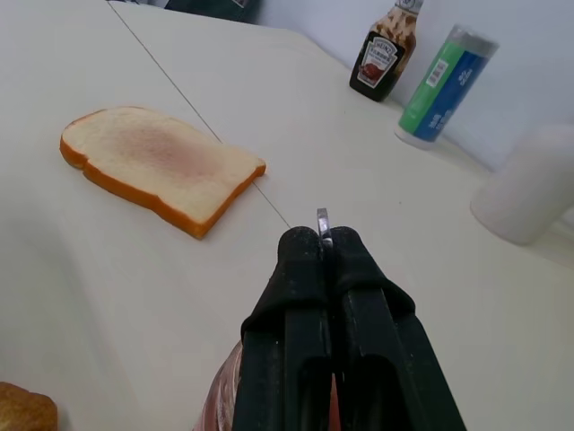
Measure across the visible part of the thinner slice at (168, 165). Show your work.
Actual size ≈ 13.8 cm
Edges: (80, 118), (233, 200)
Size in pixels = √((233 - 80)² + (200 - 118)²) = 174 px
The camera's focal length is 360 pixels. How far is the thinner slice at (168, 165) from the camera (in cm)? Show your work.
Depth = focal length × actual size / size in pixels = 360 × 13.8 / 174 = 28.6 cm
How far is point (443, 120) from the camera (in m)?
0.465
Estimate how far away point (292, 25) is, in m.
0.797
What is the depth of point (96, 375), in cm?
15.7
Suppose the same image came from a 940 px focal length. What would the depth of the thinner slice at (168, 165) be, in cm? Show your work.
Depth = focal length × actual size / size in pixels = 940 × 13.8 / 174 = 74.6 cm
